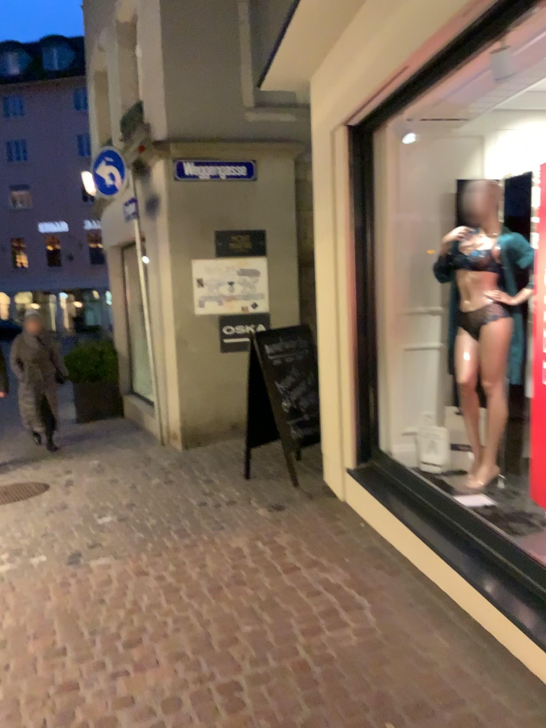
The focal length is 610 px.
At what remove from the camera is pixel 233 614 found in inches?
109

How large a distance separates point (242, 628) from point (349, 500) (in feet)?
4.86

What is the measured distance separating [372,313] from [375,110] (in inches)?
49.6

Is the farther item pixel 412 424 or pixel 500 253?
pixel 412 424

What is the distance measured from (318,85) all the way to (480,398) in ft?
7.74

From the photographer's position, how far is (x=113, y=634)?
8.84 feet

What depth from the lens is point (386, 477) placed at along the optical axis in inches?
148

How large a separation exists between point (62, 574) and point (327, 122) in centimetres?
324

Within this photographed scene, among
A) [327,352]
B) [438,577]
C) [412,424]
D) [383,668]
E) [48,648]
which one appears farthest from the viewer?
[327,352]

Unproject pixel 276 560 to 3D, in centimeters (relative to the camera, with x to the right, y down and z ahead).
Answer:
(2, 114, 338)

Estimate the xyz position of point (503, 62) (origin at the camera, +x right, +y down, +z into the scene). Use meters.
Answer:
(1.07, -1.35, 2.80)

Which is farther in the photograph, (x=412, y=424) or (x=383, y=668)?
(x=412, y=424)

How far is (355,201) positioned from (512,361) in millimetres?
1413

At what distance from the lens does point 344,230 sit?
4.01 m

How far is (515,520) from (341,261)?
1.90 meters

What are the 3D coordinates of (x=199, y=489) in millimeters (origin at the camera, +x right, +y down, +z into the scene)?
(-588, 1077, 4918)

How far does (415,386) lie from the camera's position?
158 inches

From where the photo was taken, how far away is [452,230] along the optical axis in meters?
3.58

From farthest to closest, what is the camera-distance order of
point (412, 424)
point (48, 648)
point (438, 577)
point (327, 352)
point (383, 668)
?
point (327, 352)
point (412, 424)
point (438, 577)
point (48, 648)
point (383, 668)

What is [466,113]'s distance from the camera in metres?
3.70

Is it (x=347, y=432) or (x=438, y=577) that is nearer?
(x=438, y=577)

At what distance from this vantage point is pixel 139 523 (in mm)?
4195

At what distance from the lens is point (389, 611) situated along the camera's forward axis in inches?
104
